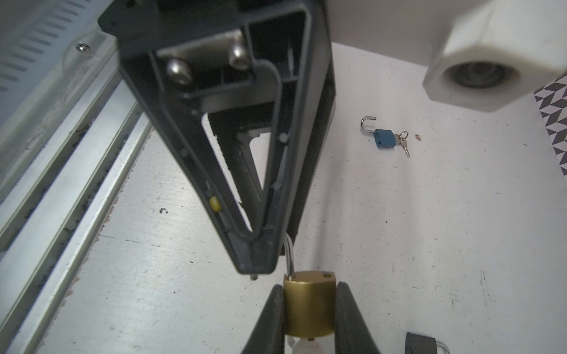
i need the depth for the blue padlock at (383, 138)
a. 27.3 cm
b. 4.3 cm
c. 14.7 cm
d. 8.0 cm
a. 27.3 cm
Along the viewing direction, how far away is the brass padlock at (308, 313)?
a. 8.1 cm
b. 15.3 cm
a. 8.1 cm
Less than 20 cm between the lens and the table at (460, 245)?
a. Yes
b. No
b. No
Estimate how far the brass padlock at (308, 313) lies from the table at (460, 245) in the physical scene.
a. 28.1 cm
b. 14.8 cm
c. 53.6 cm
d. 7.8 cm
a. 28.1 cm
